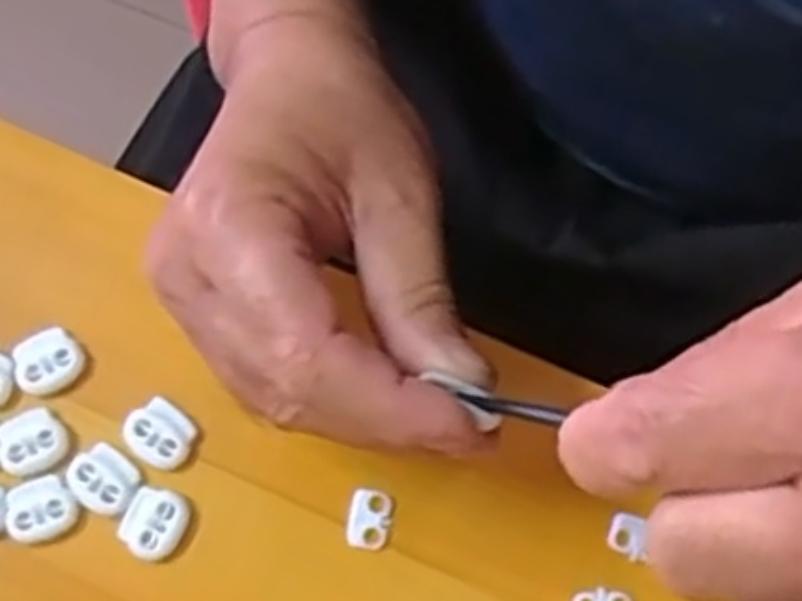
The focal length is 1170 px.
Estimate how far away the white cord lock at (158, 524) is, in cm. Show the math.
Opposite edges: (174, 490), (137, 559)
Physical size ≈ 2.4 cm
Apparent size = sqrt((174 - 137)^2 + (559 - 490)^2) = 78 px
Depth = focal length * physical size / apparent size = 1170 * 2.4 / 78 = 36.0 cm
